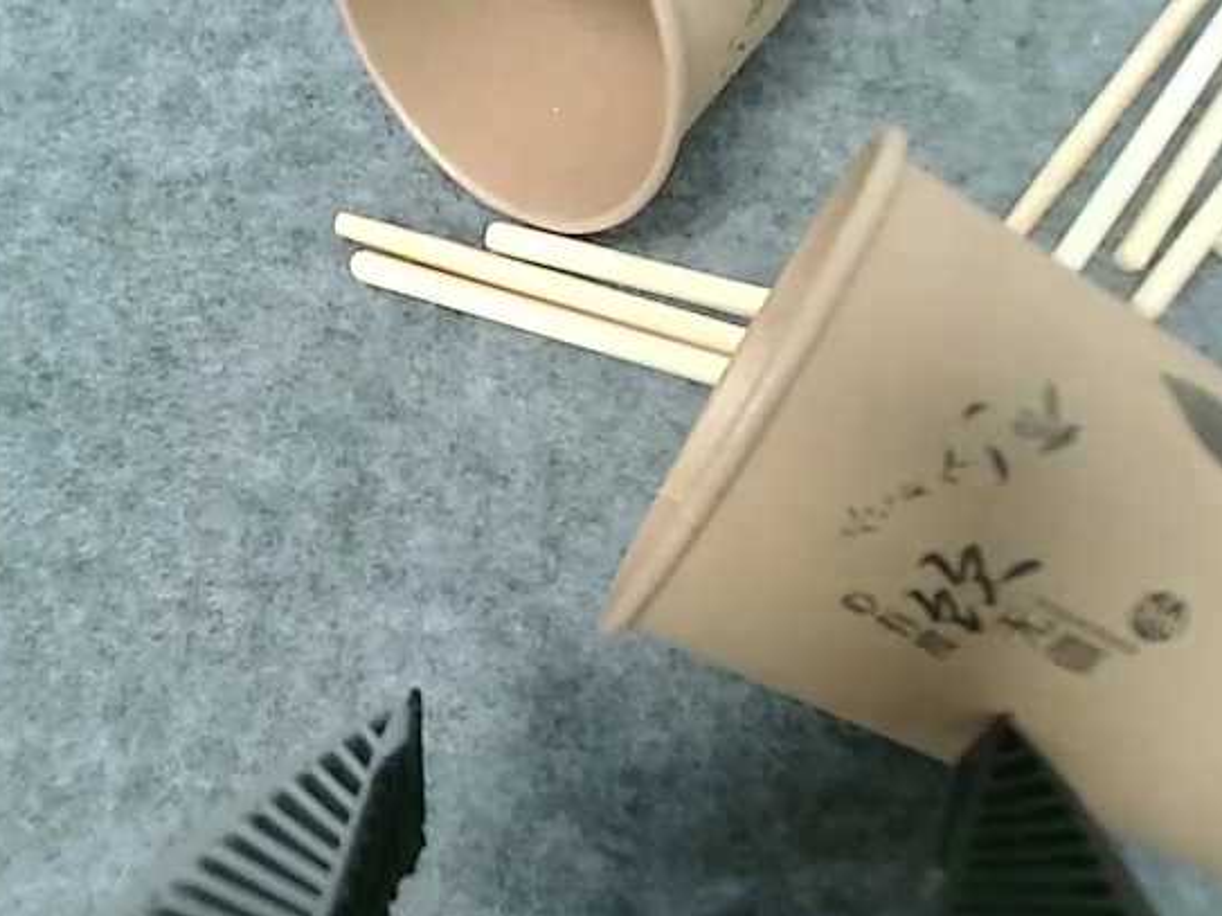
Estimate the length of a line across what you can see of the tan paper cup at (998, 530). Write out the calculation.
Actual size ≈ 5.1 cm
Edges: (914, 747), (1095, 286)
Size in pixels = √((1095 − 914)² + (747 − 286)²) = 495 px
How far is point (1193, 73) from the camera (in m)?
0.176
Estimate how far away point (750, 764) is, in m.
0.151
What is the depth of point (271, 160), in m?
0.187
